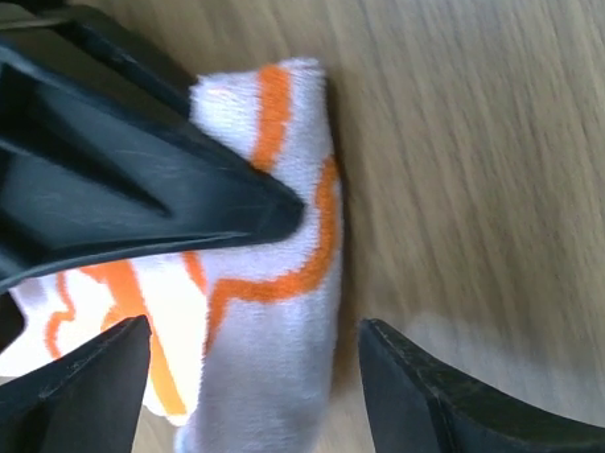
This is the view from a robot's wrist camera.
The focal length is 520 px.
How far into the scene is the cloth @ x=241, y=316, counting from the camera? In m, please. ~0.141 m
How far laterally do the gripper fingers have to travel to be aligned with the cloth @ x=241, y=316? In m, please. Left: 0.003 m
